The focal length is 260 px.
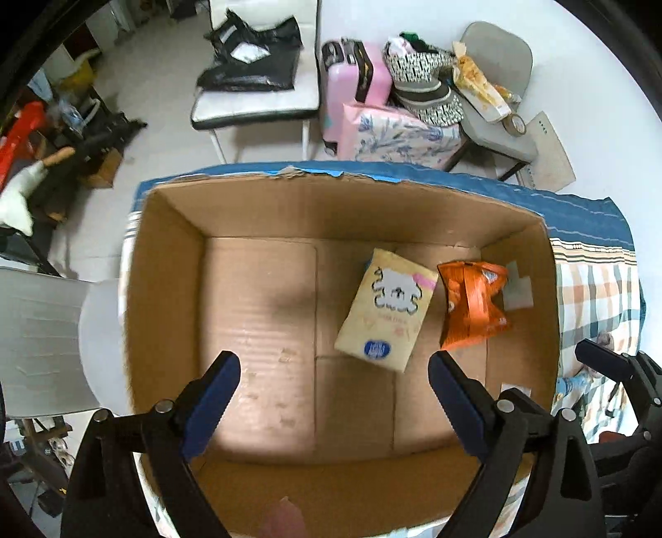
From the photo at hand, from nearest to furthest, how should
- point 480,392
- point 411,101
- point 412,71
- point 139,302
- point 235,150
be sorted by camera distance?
1. point 480,392
2. point 139,302
3. point 412,71
4. point 411,101
5. point 235,150

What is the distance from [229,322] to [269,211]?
0.378ft

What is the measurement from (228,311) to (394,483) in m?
0.234

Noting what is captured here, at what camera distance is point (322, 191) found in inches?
6.63

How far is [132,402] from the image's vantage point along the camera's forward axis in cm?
11.6

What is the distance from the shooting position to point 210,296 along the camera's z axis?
0.765 feet

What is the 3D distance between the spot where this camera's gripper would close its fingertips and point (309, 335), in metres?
0.114

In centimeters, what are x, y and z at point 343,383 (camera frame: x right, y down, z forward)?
(1.0, 10.1, 23.7)

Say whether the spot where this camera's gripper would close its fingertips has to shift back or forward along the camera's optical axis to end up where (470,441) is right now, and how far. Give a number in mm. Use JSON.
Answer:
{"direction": "back", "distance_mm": 65}

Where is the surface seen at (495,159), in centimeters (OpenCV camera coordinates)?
(93.4, -70.4, 112.0)

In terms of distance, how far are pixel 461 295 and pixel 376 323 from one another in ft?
0.320

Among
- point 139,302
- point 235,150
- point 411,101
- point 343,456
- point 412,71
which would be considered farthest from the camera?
point 235,150

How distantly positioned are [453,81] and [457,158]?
1.152 feet

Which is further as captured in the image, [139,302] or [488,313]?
[488,313]

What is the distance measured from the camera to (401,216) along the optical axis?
20.5 cm

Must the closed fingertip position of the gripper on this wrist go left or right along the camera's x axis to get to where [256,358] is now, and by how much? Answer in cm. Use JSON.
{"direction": "left", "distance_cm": 7.5}

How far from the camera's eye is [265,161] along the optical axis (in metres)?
1.075

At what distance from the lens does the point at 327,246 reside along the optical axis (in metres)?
0.256

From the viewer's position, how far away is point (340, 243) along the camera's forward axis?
0.258 meters

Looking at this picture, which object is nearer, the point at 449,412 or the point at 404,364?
the point at 449,412

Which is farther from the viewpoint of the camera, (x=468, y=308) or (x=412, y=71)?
(x=412, y=71)

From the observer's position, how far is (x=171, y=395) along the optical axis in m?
0.166

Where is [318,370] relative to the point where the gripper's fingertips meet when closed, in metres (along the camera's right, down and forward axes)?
(-0.014, 0.052, 0.106)

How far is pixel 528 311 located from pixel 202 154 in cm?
140.1

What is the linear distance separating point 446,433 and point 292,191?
297mm

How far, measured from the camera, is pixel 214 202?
172mm

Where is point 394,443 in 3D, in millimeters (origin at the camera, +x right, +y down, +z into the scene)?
(67, 175, 229)
